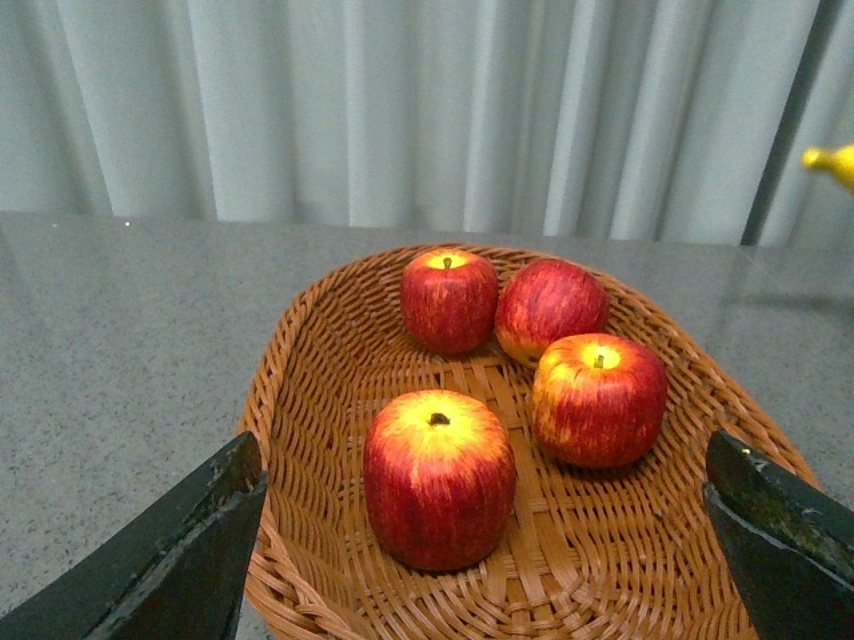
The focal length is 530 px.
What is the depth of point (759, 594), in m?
0.085
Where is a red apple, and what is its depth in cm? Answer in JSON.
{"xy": [441, 463], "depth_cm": 21.0}
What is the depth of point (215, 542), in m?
0.078
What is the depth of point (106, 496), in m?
0.281
